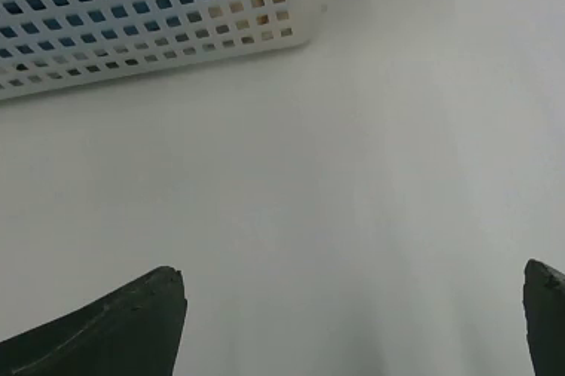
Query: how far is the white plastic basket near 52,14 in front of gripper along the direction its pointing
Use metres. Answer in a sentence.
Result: Only counting the approach direction, the white plastic basket near 52,14 is forward of the fingertip plane by 0.149 m.
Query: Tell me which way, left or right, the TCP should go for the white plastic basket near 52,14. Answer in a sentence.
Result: The white plastic basket near 52,14 lies to the gripper's left.
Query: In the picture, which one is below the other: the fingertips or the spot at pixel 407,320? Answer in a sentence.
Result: In the picture, the spot at pixel 407,320 is below the fingertips.
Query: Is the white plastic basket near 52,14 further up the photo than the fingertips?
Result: Yes.
